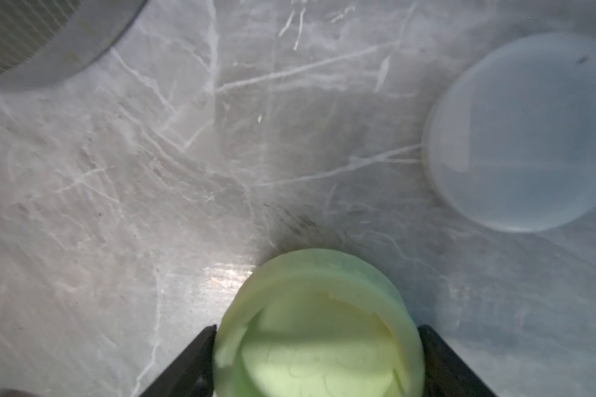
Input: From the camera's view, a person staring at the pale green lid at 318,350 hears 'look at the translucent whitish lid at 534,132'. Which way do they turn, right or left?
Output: right
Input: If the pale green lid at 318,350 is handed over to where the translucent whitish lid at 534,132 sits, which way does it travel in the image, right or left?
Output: right
